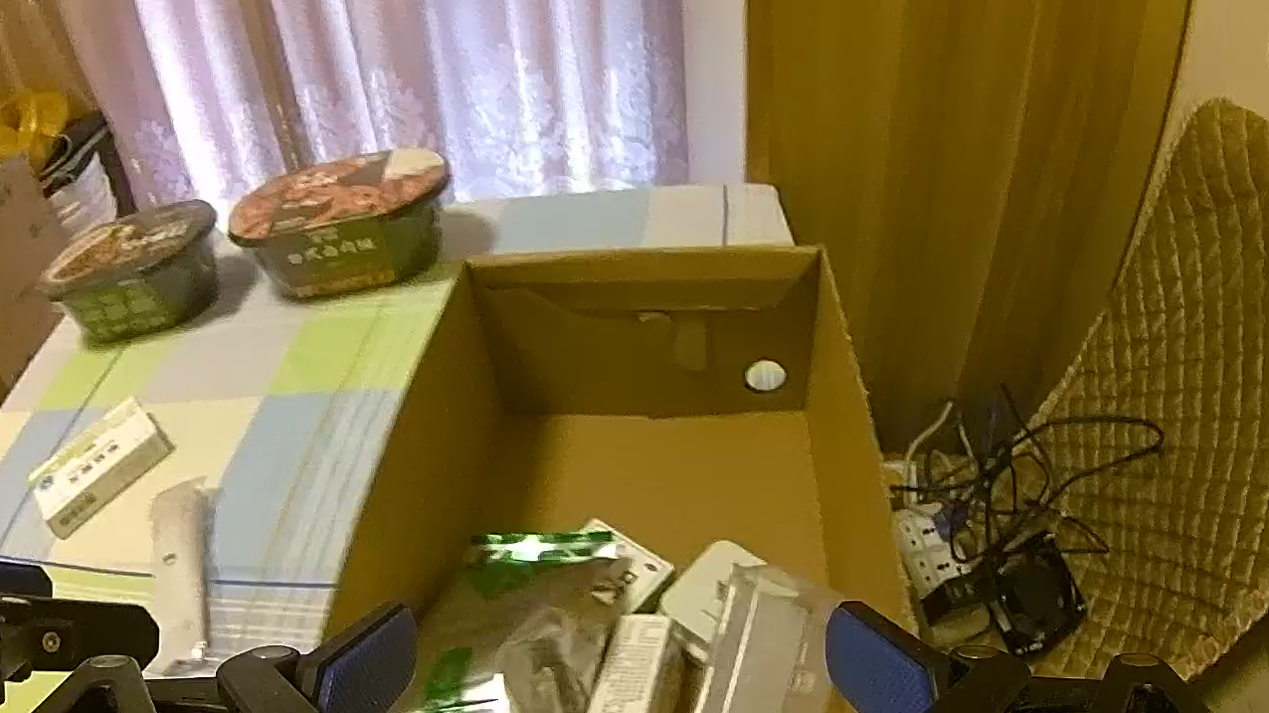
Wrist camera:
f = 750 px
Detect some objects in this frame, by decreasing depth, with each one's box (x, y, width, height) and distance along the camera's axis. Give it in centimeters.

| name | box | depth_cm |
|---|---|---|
| white power strip | [893, 505, 74, 96] | 71.5 |
| instant food bowl | [229, 148, 221, 150] | 58.5 |
| instant food bowl | [41, 200, 176, 142] | 57.8 |
| brown cardboard box | [333, 248, 578, 380] | 49.5 |
| small white box | [30, 399, 142, 139] | 47.7 |
| small white box | [658, 540, 107, 124] | 37.1 |

